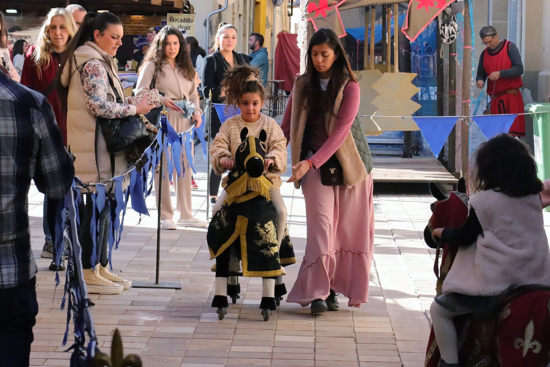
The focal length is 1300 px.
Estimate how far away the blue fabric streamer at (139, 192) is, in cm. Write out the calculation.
Edges: (135, 169), (139, 213)
Physical size ≈ 29.8 cm
Size in pixels = √((139 - 135)² + (213 - 169)²) = 44 px
Distance from the camera = focal length × physical size / size in pixels = 1300 × 29.8 / 44 = 880.5 cm
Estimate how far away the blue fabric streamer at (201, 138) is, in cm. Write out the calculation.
Edges: (201, 123), (205, 157)
Physical size ≈ 36.2 cm
Size in pixels = √((205 - 201)² + (157 - 123)²) = 34 px
Distance from the camera = focal length × physical size / size in pixels = 1300 × 36.2 / 34 = 1384.1 cm
